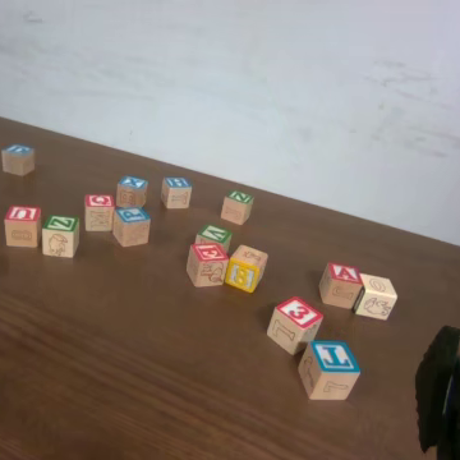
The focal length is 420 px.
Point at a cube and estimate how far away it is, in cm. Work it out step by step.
Location: (329, 366)
Endpoints: (299, 370), (359, 370)
Span in the image = 359 − 299 = 60 px
Real span ≈ 4.3 cm
Depth = focal length × real span ÷ span in the image = 420 × 4.3 ÷ 60 = 30.1 cm
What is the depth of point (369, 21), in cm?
49.3
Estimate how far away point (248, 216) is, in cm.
54.8
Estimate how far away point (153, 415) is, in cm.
27.6
